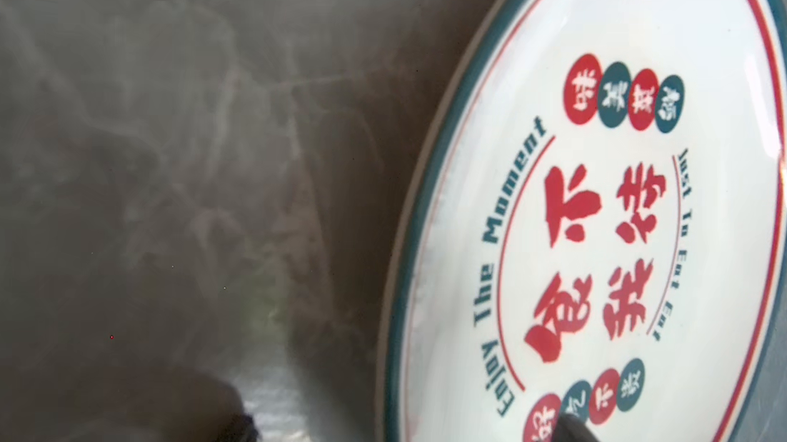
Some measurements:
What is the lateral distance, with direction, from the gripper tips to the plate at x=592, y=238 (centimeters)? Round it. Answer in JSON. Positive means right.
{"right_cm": 6}
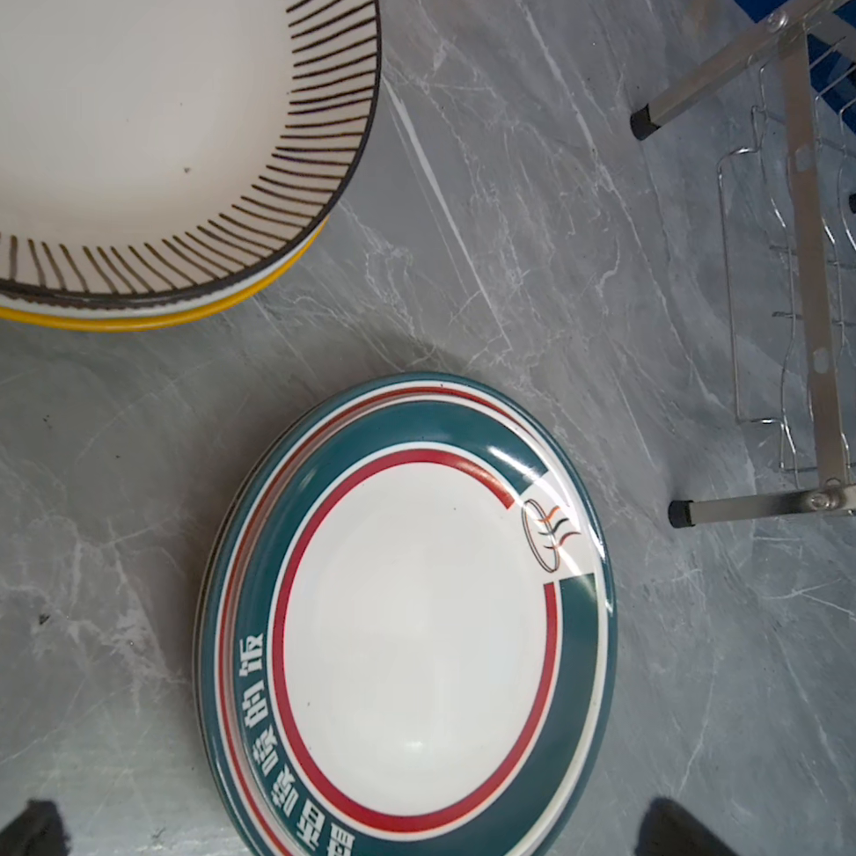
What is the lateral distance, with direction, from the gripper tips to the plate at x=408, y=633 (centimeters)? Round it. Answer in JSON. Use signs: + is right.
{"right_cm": 2}
